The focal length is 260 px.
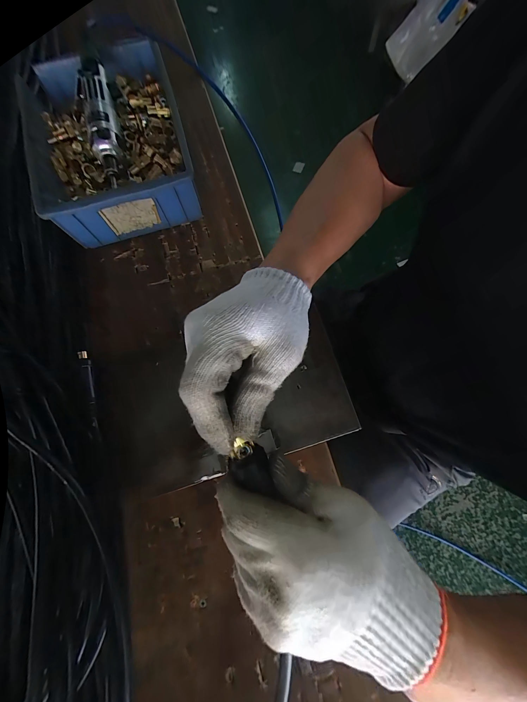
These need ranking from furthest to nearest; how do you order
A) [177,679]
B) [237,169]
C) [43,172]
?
1. [237,169]
2. [43,172]
3. [177,679]

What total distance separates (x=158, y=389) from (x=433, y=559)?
1.19 metres

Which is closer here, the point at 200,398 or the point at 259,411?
the point at 200,398

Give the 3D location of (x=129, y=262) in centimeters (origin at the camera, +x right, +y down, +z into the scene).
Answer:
(-20.3, -13.4, 39.4)

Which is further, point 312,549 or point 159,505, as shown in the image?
point 159,505

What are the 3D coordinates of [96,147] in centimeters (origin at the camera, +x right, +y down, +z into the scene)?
(-21.0, -25.6, 32.7)

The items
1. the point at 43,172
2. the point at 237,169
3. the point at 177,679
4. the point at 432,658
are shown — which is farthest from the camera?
the point at 237,169

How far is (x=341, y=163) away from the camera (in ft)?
0.94

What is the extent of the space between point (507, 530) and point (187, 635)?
1210 millimetres

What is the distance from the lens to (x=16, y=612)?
274mm

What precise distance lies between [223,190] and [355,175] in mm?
230

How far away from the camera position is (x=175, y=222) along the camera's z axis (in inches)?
15.89

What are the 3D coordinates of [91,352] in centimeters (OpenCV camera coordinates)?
(-22.8, 0.2, 34.3)

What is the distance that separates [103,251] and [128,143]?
154 millimetres

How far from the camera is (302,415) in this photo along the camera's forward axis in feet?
1.05

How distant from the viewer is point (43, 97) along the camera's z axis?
386 millimetres

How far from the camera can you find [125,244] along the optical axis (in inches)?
15.94

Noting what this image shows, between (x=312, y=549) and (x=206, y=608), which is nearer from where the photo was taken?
(x=312, y=549)

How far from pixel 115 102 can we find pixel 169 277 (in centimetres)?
23.9

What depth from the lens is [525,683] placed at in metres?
0.15

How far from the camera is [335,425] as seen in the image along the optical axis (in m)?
0.31

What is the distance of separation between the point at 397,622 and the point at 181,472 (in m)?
0.24

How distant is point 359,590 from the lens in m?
0.14
